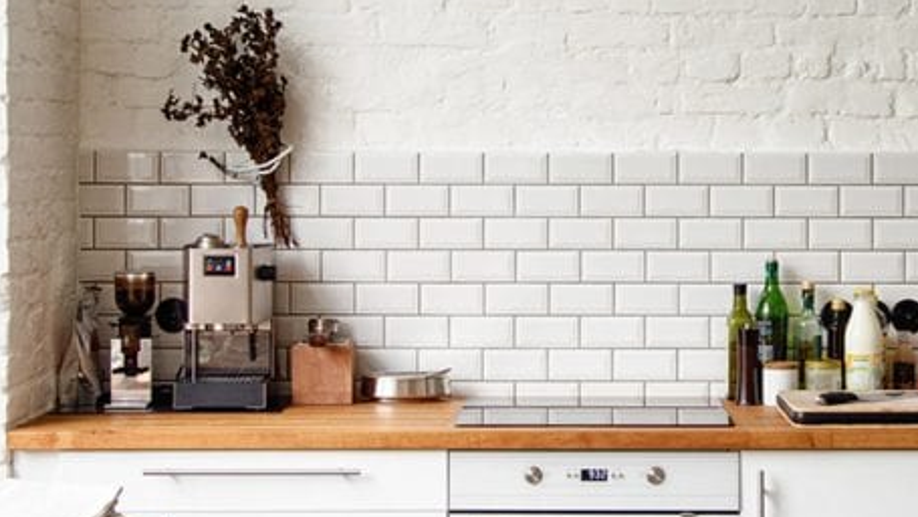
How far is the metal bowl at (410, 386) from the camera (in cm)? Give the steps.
Edge pixels: (360, 389), (448, 385)
True span ≈ 22.5 cm
Apparent span = √((448 - 360)² + (389 - 385)²) = 88 px
Focal length ≈ 1720 px
Depth = focal length × true span / apparent span = 1720 × 22.5 / 88 = 439.8 cm
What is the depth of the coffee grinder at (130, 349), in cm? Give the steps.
Edge pixels: (136, 272), (130, 410)
True span ≈ 34.4 cm
Apparent span = √((136 - 130)² + (410 - 272)²) = 138 px
Depth = focal length × true span / apparent span = 1720 × 34.4 / 138 = 428.8 cm
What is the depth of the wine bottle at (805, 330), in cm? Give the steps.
Edge pixels: (801, 282), (810, 362)
True span ≈ 21.2 cm
Apparent span = √((810 - 801)² + (362 - 282)²) = 81 px
Depth = focal length × true span / apparent span = 1720 × 21.2 / 81 = 450.2 cm
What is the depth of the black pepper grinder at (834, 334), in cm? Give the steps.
Edge pixels: (838, 297), (827, 359)
True span ≈ 16.5 cm
Apparent span = √((838 - 827)² + (359 - 297)²) = 63 px
Depth = focal length × true span / apparent span = 1720 × 16.5 / 63 = 450.5 cm
